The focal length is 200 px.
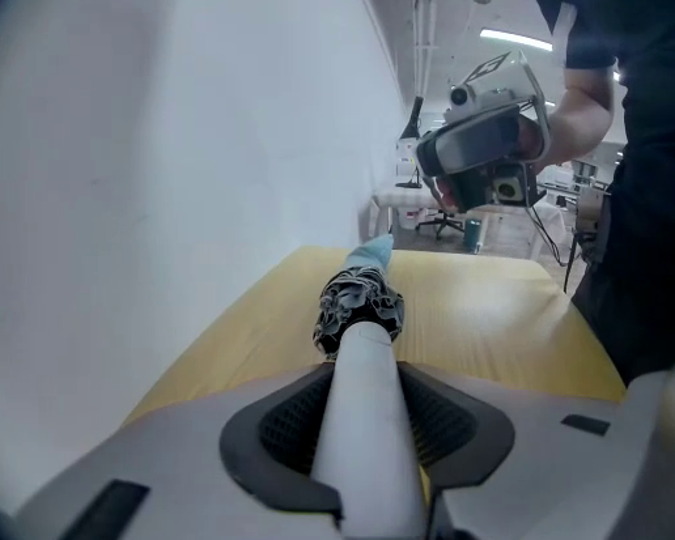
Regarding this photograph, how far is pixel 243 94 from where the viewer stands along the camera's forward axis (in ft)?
1.017

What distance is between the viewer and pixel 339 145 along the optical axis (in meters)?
0.783

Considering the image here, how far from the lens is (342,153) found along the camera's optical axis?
822mm

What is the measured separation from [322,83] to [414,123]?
0.656 meters

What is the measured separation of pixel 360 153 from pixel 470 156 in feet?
3.769

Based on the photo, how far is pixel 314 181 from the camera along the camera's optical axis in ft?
2.092

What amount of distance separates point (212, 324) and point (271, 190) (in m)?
0.324

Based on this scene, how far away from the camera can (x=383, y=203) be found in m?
0.985

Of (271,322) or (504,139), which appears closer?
(504,139)

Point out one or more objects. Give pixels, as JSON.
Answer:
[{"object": "dark bunched ribs", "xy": [361, 303]}, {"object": "white wall", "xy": [179, 151]}, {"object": "handle", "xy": [368, 428]}]

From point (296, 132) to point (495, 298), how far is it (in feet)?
2.091

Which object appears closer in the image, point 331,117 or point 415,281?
point 415,281

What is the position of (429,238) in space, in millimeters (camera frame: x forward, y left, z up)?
(2235, -1126, 386)

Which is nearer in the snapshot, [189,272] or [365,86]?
[189,272]

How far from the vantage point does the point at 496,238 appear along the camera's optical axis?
6.409ft

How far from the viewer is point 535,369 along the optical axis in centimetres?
15.8

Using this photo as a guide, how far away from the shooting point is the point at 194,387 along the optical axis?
0.743 ft

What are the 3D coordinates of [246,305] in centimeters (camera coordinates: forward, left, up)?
(37.6, 17.9, -6.9)
